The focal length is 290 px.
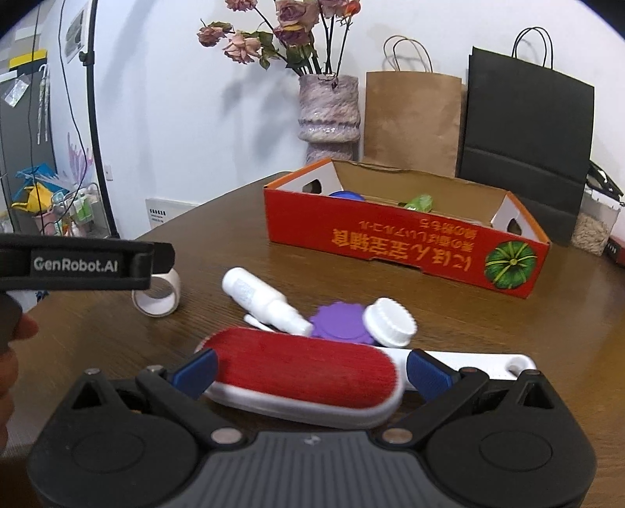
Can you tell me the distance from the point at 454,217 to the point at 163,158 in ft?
3.347

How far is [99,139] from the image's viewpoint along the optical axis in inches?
42.97

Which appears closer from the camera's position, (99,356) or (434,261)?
(99,356)

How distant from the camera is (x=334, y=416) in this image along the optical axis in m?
0.142

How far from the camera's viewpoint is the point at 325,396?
147 millimetres

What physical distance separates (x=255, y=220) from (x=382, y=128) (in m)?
0.336

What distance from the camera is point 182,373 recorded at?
9.6 centimetres

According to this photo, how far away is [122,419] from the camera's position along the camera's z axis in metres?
0.053

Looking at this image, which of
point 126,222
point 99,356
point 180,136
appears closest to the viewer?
point 99,356

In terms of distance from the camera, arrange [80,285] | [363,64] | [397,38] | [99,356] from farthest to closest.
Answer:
[363,64] → [397,38] → [99,356] → [80,285]

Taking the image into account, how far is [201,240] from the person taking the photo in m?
0.372

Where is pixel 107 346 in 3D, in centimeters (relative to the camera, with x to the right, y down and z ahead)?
(-18.3, 5.7, 20.5)

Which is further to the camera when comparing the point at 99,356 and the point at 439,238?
the point at 439,238

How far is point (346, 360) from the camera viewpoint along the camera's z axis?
6.51 inches

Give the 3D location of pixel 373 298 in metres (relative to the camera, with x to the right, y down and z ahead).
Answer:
(0.055, 0.015, 0.266)

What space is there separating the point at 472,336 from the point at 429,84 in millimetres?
481

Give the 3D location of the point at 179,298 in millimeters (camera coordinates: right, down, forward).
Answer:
(-132, 16, 264)

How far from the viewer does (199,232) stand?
391mm

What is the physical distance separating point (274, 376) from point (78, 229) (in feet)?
5.591

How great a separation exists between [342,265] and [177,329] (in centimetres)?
18.1

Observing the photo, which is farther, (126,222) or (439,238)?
(126,222)

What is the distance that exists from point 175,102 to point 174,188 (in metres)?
0.338

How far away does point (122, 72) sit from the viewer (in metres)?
0.801
